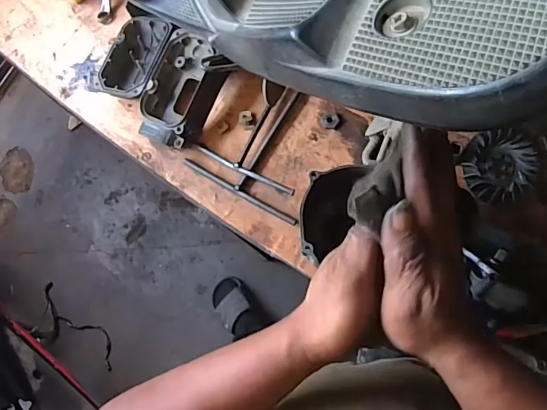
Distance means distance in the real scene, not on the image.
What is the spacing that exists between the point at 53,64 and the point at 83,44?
6.8 centimetres

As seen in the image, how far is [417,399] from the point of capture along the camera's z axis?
356 mm

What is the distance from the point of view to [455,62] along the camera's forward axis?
0.577 ft

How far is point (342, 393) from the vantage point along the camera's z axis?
0.370m

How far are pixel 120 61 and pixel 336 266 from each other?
0.564 meters

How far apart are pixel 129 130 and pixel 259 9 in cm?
46.7

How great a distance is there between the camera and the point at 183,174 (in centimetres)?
68.3

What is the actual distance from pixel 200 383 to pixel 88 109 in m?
0.562

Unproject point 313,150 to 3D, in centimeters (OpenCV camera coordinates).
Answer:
(5.6, -7.6, 66.1)

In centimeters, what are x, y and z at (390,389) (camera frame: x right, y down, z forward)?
(9.4, 15.9, 37.2)

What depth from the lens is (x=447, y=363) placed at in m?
0.298

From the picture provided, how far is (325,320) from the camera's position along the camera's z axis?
29.9cm

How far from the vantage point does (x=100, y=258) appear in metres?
1.444

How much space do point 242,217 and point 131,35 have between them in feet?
1.179

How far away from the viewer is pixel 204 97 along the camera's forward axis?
69.8 centimetres

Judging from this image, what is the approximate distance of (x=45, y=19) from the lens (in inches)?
31.96

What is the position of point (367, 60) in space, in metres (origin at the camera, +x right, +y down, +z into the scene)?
(0.044, -0.068, 0.213)
